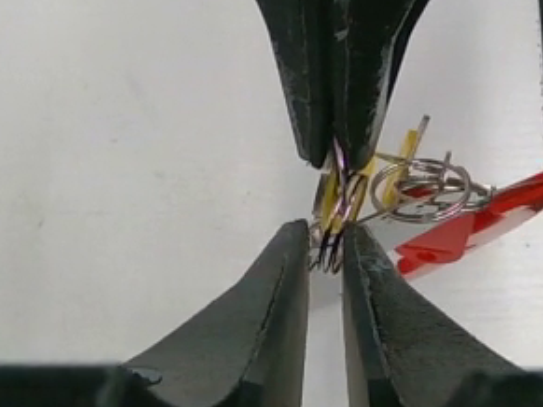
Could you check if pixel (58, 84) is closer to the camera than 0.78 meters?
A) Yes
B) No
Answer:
A) Yes
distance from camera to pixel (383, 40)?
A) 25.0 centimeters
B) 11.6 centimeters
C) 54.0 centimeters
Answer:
B) 11.6 centimeters
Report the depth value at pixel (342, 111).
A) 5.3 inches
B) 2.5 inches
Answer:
A) 5.3 inches
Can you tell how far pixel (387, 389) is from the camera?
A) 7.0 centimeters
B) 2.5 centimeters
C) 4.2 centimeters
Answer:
A) 7.0 centimeters
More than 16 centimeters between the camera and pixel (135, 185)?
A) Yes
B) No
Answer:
A) Yes
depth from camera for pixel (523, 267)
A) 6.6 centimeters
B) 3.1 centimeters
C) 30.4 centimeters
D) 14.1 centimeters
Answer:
C) 30.4 centimeters
